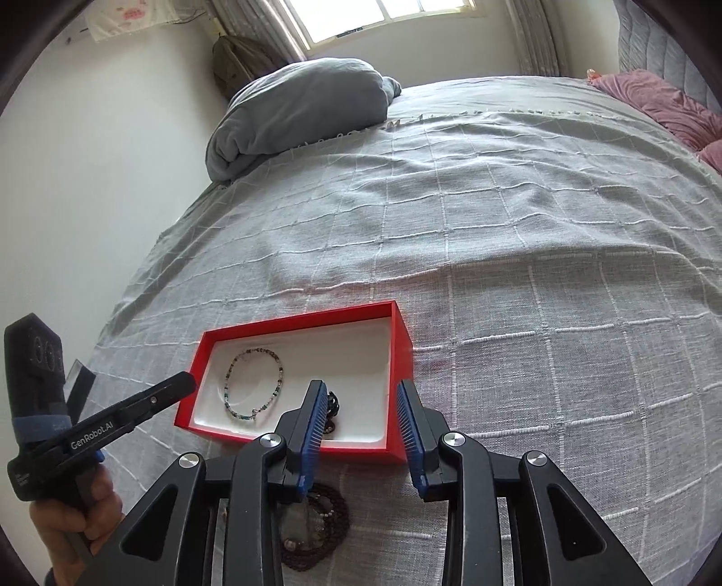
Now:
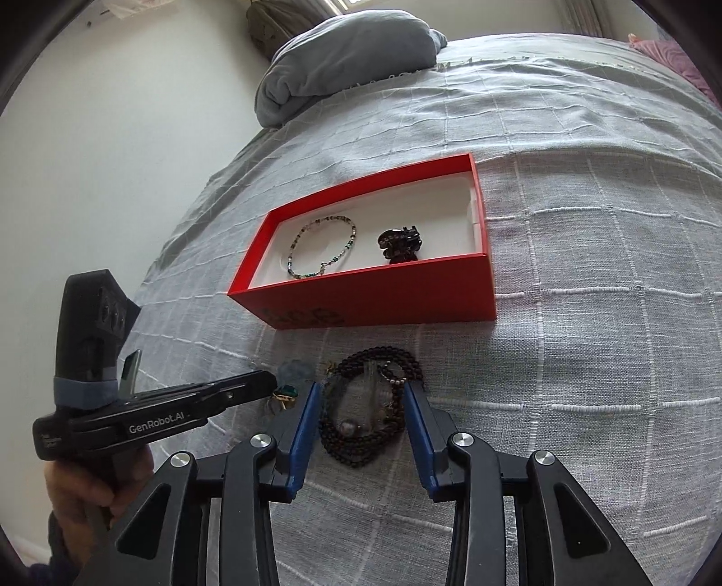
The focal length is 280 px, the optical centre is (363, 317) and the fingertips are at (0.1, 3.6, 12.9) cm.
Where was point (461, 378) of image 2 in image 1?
[380, 513]
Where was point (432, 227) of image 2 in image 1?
[352, 385]
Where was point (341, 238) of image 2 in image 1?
[271, 377]
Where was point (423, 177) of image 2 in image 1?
[346, 321]
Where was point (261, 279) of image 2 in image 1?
[203, 406]
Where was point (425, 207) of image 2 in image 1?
[346, 356]
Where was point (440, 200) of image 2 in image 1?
[361, 350]
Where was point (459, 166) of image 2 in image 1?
[381, 312]
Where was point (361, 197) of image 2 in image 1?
[288, 333]
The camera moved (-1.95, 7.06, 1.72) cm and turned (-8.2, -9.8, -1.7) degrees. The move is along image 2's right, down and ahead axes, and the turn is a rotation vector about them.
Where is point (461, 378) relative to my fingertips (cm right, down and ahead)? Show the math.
In image 1: (380, 513)
Lens distortion: too large to triangulate
Depth ≈ 14.1 cm
Right of the camera ≈ 5.3 cm
Down from the camera ≈ 3.3 cm
From the fingertips = (right, down, depth) - fingertips = (5.3, 3.3, 14.1) - (0.1, 3.6, 12.9) = (5.2, -0.3, 1.2) cm
Is that point where the fingertips would close? no
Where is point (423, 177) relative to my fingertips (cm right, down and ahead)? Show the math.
In image 1: (346, 321)
Lens distortion: too large to triangulate
Depth ≈ 17.0 cm
Right of the camera ≈ 4.1 cm
Down from the camera ≈ -9.5 cm
From the fingertips = (right, down, depth) - fingertips = (4.1, -9.5, 17.0) - (0.1, 3.6, 12.9) = (4.0, -13.1, 4.1) cm
Is that point where the fingertips would close? no
